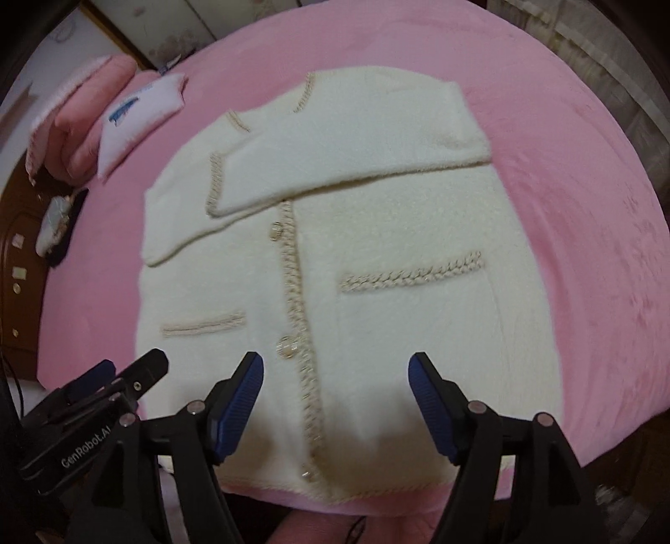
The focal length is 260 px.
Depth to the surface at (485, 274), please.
21.6cm

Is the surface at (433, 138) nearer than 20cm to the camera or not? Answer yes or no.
No

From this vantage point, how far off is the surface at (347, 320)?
23.8cm

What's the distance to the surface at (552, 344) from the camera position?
18.0cm

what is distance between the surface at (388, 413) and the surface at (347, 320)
9.5cm

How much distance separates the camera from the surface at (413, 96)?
29.3cm

